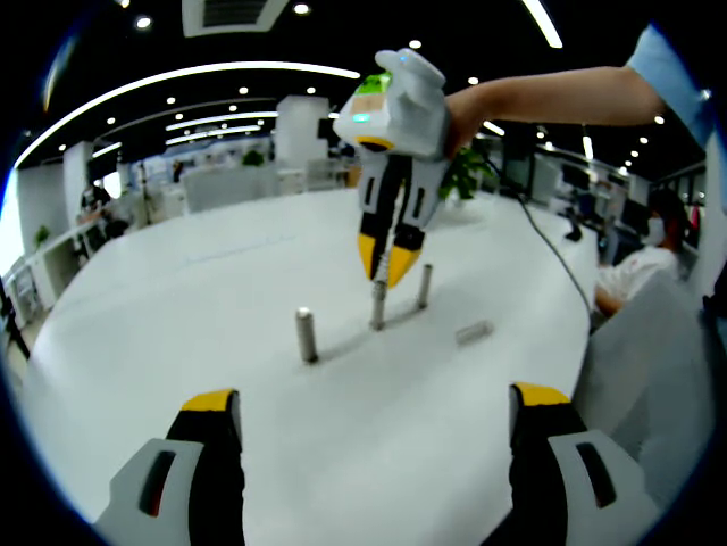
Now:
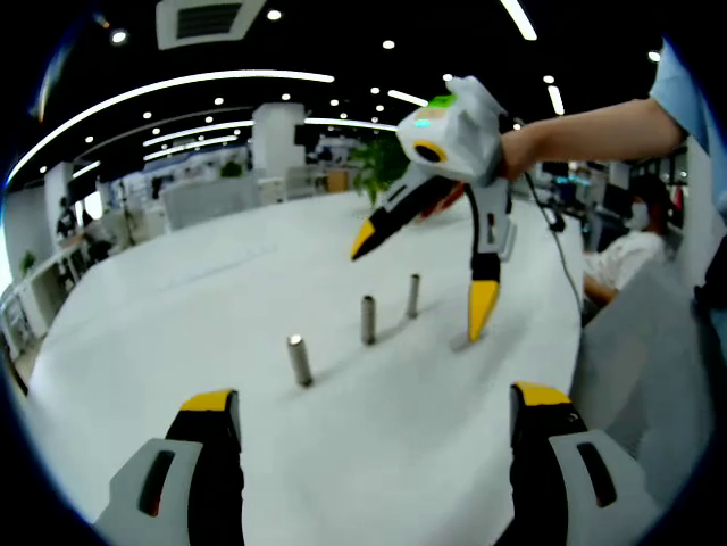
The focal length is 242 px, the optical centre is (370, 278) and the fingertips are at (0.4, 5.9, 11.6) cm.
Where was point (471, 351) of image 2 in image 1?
[478, 346]
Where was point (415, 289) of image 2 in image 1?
[427, 279]
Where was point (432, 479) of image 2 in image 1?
[429, 469]
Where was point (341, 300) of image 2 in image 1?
[352, 287]
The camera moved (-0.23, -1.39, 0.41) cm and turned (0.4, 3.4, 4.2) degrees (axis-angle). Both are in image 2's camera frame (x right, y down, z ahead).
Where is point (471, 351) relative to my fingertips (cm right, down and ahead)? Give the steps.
Match in image 1: (478, 346)
Lens distortion: too large to triangulate
Depth ≈ 24.4 cm
Right of the camera ≈ 11.2 cm
Down from the camera ≈ 8.1 cm
From the fingertips = (right, down, depth) - fingertips = (11.2, 8.1, 24.4) - (0.4, 5.9, 11.6) = (10.8, 2.2, 12.8) cm
If I closed now, would that point be between the fingertips? no
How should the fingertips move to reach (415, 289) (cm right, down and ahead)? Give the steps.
Match in image 1: (427, 279)
Lens distortion: small
Corrected for the turn = (427, 279) rotated by (-0.4, -3.4, -4.2) degrees = (412, 277)
Shift in y = 277 - 289 = -12 px
Pixels from centre = 277 - 278 = -1 px
Depth = (focal length × move down - pixels from centre × move ahead) / shift = (242 × (-1.39) - (-1) × 0.41) / (-12) = (-336.38 - (-0.41)) / (-12) = -335.97 / (-12) = 28.0 cm
Right of the camera = (x - centre x) × depth / focal length = (415 - 370) × 28.0 / 242 = 5.2 cm
Down from the camera = (y - centre y) × depth / focal length = (289 - 278) × 28.0 / 242 = 1.3 cm
From the fingertips = (right, down, depth) - fingertips = (5.2, 1.3, 28.0) - (0.4, 5.9, 11.6) = (4.8, -4.6, 16.4) cm
If I closed now, would that point be between the fingertips? no
